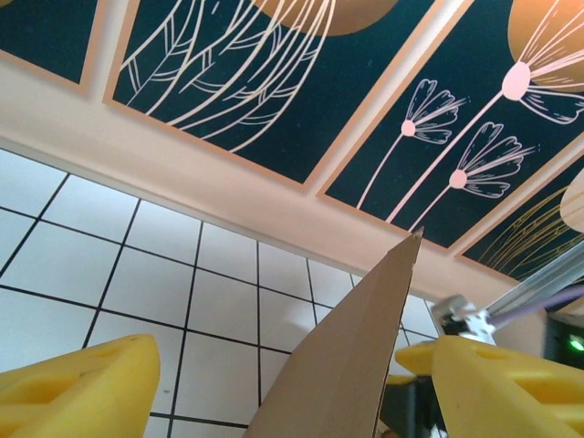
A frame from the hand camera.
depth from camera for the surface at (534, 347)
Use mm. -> 797
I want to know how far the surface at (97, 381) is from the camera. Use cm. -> 6.7
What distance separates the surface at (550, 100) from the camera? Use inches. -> 21.1
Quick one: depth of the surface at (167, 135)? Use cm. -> 52.6
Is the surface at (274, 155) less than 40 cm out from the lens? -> no
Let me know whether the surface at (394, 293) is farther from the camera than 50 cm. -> no
